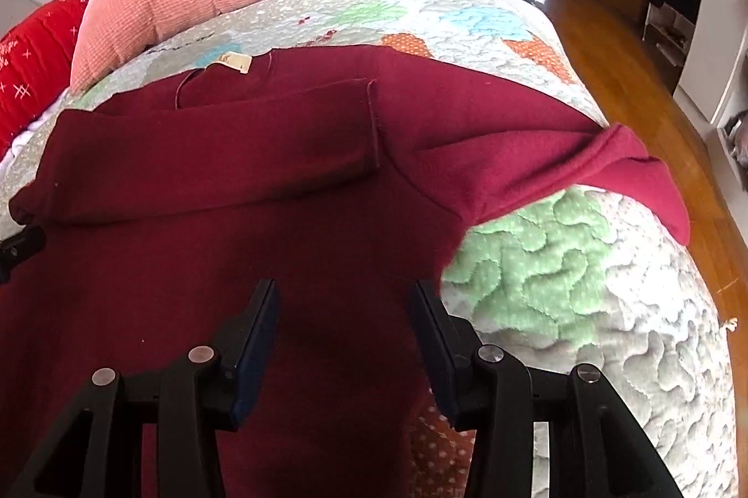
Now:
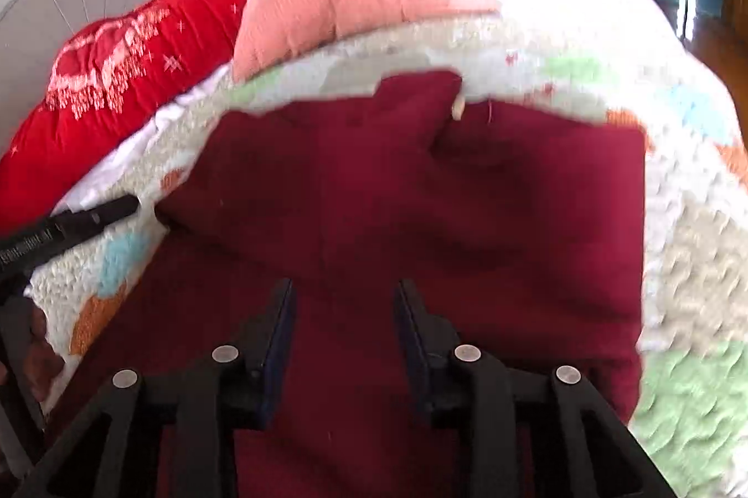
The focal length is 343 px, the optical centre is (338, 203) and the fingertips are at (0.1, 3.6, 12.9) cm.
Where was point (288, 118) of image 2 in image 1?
[112, 109]
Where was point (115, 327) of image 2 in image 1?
out of view
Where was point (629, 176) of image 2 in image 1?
[396, 72]
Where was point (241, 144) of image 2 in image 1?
[73, 134]
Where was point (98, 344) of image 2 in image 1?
out of view
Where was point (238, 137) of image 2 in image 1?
[69, 129]
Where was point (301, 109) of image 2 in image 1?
[121, 99]
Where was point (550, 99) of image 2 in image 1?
[330, 40]
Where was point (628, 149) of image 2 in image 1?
[391, 56]
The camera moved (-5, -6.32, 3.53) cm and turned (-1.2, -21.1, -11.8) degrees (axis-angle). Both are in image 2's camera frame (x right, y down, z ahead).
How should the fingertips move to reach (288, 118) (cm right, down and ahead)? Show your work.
Same point in image 1: (112, 109)
Lens distortion: too large to triangulate
Depth: about 34.2 cm
Right of the camera: about -5.1 cm
Down from the camera: about -8.7 cm
From the fingertips = (right, down, depth) - fingertips = (-5.1, -8.7, 34.2) - (0.1, 3.6, 12.9) = (-5.2, -12.3, 21.3) cm
Between the fingers? no
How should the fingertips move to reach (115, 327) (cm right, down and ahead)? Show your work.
Same point in image 1: out of view, so can't triangulate
Depth: about 23.4 cm
Right of the camera: about -19.0 cm
Down from the camera: about 10.7 cm
From the fingertips = (right, down, depth) - fingertips = (-19.0, 10.7, 23.4) - (0.1, 3.6, 12.9) = (-19.1, 7.1, 10.5) cm
Between the fingers? no
